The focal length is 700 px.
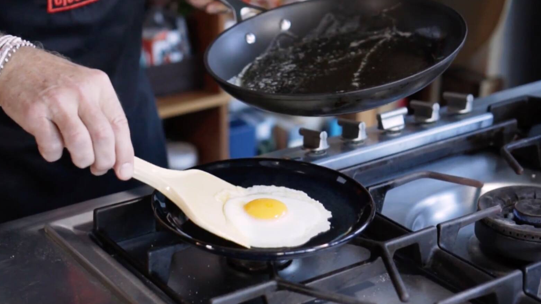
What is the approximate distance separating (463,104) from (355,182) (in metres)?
0.36

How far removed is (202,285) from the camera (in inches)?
29.3

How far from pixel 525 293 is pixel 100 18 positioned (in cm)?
84

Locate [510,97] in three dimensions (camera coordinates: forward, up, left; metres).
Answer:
(1.16, 0.09, -0.40)

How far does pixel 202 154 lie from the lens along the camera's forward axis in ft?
7.12

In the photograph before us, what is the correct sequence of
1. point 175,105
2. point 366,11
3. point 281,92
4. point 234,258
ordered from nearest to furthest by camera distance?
point 234,258 < point 281,92 < point 366,11 < point 175,105

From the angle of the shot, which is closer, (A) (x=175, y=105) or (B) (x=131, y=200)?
(B) (x=131, y=200)

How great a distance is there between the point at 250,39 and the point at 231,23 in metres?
1.00

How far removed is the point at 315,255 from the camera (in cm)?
79

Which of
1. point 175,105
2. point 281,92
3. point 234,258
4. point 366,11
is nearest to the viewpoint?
point 234,258

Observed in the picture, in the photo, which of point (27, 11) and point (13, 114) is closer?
point (13, 114)

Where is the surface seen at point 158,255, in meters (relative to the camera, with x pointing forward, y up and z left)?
(0.73, -0.11, 0.12)

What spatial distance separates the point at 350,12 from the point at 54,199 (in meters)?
0.60

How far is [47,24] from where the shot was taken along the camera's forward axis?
1141 mm

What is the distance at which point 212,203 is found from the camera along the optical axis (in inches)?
31.1

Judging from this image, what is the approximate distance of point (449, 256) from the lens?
724mm

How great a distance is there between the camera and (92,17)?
119cm

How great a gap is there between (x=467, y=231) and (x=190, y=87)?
1.30m

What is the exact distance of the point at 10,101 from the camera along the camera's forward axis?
0.77 meters

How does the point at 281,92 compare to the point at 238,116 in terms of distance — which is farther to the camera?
the point at 238,116

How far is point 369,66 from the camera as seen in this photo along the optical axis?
3.17 ft

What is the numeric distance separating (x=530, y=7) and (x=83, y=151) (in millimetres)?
1919

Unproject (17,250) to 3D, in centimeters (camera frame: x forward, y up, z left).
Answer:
(78, -11, 29)
